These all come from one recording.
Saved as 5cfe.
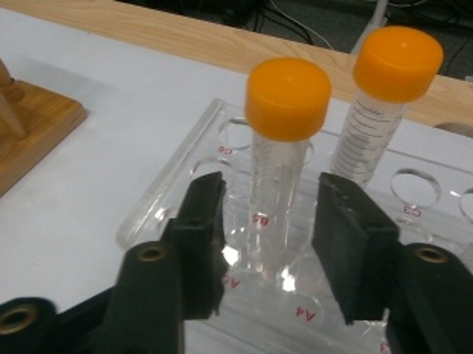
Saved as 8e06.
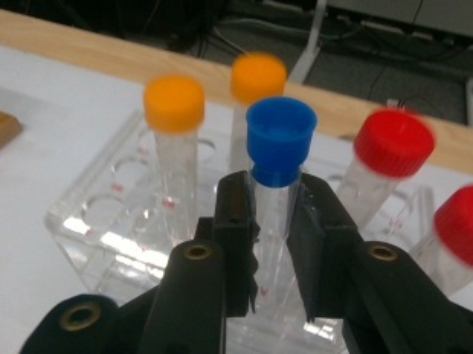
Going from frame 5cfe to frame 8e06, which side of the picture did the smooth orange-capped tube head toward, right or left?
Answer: left
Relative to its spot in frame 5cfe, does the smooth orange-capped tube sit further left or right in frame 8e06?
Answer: left
